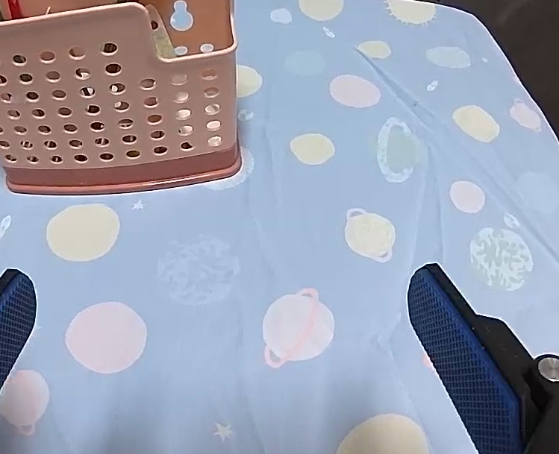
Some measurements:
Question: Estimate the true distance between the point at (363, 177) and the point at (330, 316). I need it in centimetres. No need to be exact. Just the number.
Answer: 11

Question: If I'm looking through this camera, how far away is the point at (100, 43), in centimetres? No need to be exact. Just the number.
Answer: 23

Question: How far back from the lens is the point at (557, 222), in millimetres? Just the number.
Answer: 318

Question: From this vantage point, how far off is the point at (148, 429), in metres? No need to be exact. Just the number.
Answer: 0.23

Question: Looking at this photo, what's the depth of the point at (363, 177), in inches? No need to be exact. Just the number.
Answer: 13

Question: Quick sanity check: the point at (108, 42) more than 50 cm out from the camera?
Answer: no

